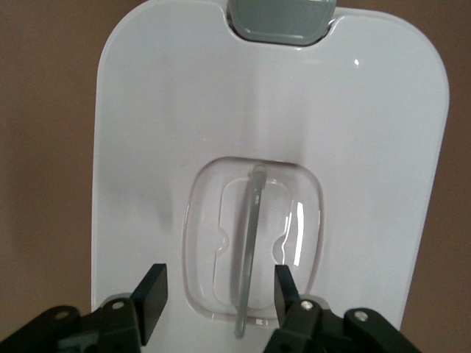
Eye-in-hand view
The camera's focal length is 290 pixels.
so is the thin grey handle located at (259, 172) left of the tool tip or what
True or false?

false

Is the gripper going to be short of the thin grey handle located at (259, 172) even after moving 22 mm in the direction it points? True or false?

true

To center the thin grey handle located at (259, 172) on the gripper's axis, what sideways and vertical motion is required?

right 25 mm / up 64 mm

